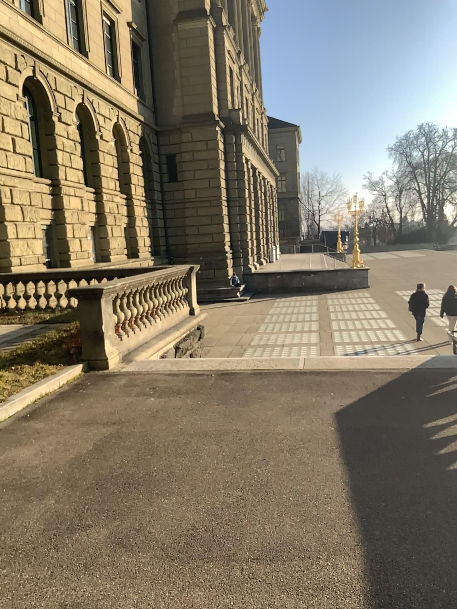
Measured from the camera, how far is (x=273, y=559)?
2453mm

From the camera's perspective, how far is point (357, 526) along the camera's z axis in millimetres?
2689

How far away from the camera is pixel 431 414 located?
4219mm

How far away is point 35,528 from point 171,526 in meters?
0.76

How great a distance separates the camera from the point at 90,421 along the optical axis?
4441 mm

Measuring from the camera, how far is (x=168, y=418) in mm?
4438

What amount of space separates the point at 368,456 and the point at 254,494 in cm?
93

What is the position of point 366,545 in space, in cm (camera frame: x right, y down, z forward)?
(69, 123, 253)

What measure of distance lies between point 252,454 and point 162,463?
25.5 inches

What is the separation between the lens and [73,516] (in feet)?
9.57

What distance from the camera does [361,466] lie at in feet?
11.0

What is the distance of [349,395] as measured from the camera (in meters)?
4.86

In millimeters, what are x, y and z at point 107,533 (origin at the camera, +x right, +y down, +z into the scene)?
(-650, 1270, 2738)

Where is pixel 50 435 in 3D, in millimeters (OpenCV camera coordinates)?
(-1454, 1127, 4156)

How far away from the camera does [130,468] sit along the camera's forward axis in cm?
350
